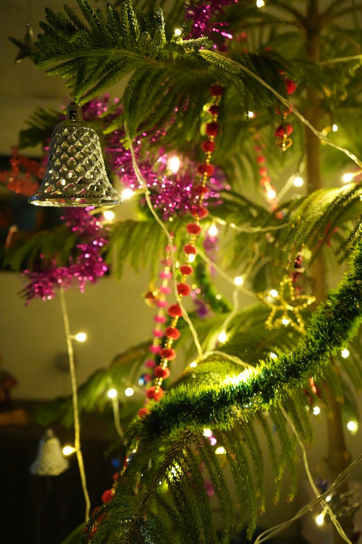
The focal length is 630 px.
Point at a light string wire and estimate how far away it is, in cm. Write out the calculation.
Location: (169, 239)
Edge pixels: (125, 123), (202, 355)
Apparent size = √((202 - 125)² + (355 - 123)²) = 244 px
Real size ≈ 22.0 cm
Distance from the camera = focal length · real size / apparent size = 630 · 22.0 / 244 = 56.8 cm
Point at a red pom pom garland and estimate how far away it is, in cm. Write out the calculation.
Location: (184, 269)
Edge pixels: (144, 416), (219, 87)
Apparent size = √((219 - 144)² + (416 - 87)²) = 337 px
Real size ≈ 33.1 cm
Distance from the camera = focal length · real size / apparent size = 630 · 33.1 / 337 = 61.9 cm
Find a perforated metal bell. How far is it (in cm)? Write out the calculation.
Location: (75, 167)
Edge pixels: (72, 102), (78, 206)
Apparent size = √((78 - 72)² + (206 - 102)²) = 104 px
Real size ≈ 8.4 cm
Distance from the camera = focal length · real size / apparent size = 630 · 8.4 / 104 = 50.9 cm
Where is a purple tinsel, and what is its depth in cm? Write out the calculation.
Location: (159, 177)
Edge pixels: (107, 148), (216, 204)
Apparent size = √((216 - 107)² + (204 - 148)²) = 123 px
Real size ≈ 12.1 cm
Distance from the camera = focal length · real size / apparent size = 630 · 12.1 / 123 = 62.0 cm
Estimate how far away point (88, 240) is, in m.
0.704
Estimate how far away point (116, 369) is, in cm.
79.9
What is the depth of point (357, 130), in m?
0.788
